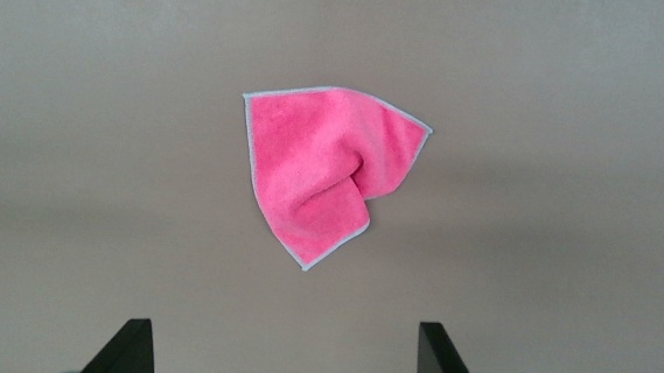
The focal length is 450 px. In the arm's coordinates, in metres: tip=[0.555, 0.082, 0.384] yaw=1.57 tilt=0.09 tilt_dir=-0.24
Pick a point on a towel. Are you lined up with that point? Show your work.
Towel: pixel (332, 148)
Where the gripper would land: (314, 154)
Error right in the picture ~ 0.020 m
Error up in the picture ~ 0.007 m
Picture right, in the arm's axes = (cos(yaw), sin(yaw)) = (cos(1.57), sin(1.57)) = (0.001, 1.000)
Picture up, in the arm's axes = (-sin(yaw), cos(yaw)) = (-1.000, 0.001)
Move = error right * picture right + error up * picture up = 0.020 * (0.001, 1.000) + 0.007 * (-1.000, 0.001) = (-0.007, 0.020) m
New position = tip + move = (0.555, 0.082) + (-0.007, 0.020) = (0.548, 0.102) m
Length of the move = sqrt((-0.007)**2 + 0.020**2) = 0.021 m
Lined up (within 0.02 m)? 0.021 >= 0.02, so no
